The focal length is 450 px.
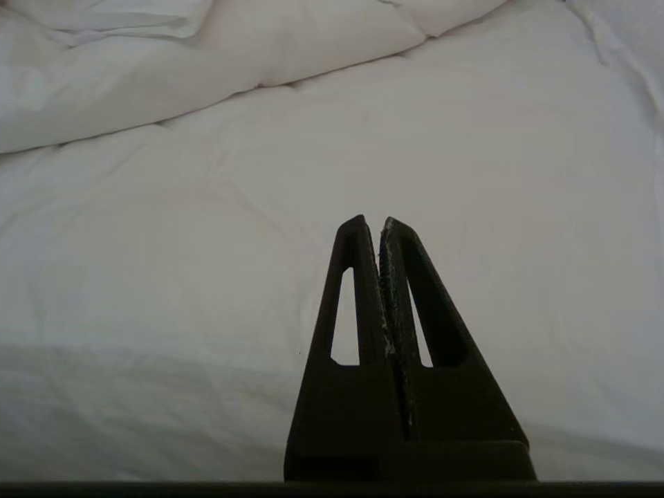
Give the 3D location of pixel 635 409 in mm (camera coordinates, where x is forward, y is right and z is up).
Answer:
(290, 202, -107)

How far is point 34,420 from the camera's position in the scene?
392 mm

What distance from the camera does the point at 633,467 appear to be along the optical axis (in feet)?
0.917

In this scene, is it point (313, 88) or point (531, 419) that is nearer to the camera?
point (531, 419)

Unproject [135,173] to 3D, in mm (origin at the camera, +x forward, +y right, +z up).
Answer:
(476, -206, 78)

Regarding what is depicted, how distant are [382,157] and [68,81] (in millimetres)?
343

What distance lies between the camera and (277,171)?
0.475 metres

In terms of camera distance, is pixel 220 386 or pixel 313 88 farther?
pixel 313 88

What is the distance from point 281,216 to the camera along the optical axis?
42.2cm

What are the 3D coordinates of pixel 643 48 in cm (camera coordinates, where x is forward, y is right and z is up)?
(58.8, 41.8, 27.0)

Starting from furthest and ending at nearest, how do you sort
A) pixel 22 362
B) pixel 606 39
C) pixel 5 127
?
pixel 606 39 → pixel 5 127 → pixel 22 362

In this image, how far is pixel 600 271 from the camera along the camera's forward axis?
35.8cm

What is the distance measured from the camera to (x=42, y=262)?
39.4 cm

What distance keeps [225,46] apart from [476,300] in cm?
42.6

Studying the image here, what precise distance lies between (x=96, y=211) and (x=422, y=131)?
360mm

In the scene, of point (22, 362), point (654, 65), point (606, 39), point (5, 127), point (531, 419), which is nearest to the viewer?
point (531, 419)

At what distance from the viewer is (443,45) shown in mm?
729

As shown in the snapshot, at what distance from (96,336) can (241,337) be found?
0.115m

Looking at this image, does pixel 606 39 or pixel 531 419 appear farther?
pixel 606 39

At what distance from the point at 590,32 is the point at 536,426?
0.706 m

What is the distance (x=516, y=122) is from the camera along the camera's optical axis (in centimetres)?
54.1

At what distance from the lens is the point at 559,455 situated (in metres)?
0.284

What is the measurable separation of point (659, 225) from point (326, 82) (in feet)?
1.463
